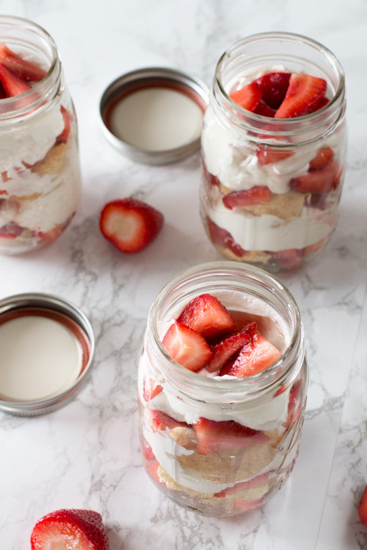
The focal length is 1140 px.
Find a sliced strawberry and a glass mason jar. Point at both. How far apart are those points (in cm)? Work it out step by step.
Sliced strawberry: at (224, 436), depth ≈ 54.1 cm
Glass mason jar: at (222, 400), depth ≈ 52.9 cm
Difference across the image ≈ 1.8 cm
Depth difference = 54.1 − 52.9 = 1.2 cm
Distance = √(difference across the image² + depth difference²) = √(1.8² + 1.2²) = 2.2 cm
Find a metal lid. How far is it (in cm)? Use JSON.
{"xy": [155, 115], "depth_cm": 76.9}
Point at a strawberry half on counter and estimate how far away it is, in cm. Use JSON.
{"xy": [130, 224], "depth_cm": 70.3}
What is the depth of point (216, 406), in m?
0.533
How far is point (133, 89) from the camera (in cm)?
78.3
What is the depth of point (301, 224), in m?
0.650
